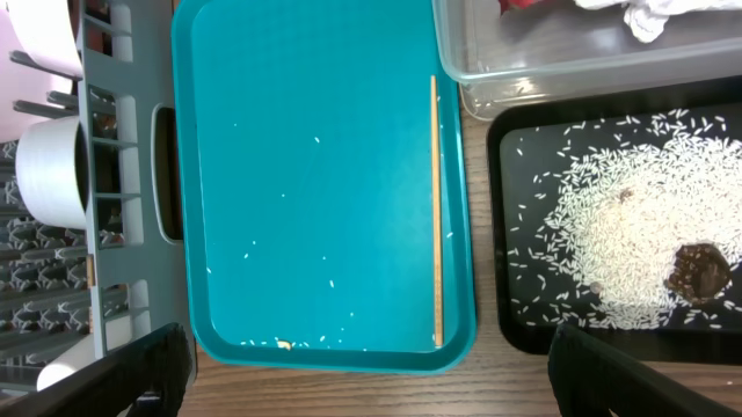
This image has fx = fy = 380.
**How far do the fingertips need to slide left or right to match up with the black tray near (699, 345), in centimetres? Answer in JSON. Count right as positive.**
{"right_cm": 23.9}

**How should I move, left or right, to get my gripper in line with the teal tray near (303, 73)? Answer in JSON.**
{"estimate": "left"}

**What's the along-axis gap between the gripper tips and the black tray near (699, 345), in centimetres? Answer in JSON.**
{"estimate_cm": 13.3}

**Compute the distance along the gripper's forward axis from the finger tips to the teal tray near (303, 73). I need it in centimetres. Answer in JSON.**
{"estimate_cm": 32.8}

